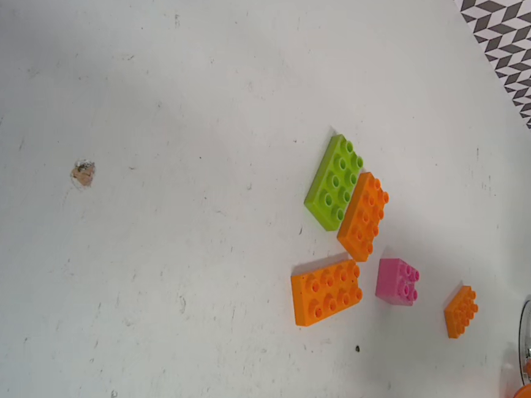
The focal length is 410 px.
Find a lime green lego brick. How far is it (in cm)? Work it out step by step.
Position in the image: (341, 167)
Edge pixels: (319, 222), (350, 142)
Span in the image = √((350 - 319)² + (222 - 142)²) = 86 px
True span ≈ 6.7 cm
Depth = focal length × true span / span in the image = 410 × 6.7 / 86 = 31.9 cm
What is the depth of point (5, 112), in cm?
16.3
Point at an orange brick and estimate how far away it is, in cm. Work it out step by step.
Position in the image: (324, 289)
Edge pixels: (320, 269), (332, 314)
Span in the image = √((332 - 320)² + (314 - 269)²) = 47 px
True span ≈ 3.1 cm
Depth = focal length × true span / span in the image = 410 × 3.1 / 47 = 27.0 cm
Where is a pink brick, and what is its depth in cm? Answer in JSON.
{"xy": [398, 277], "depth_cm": 34.7}
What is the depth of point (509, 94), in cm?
74.4
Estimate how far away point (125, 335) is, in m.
0.19
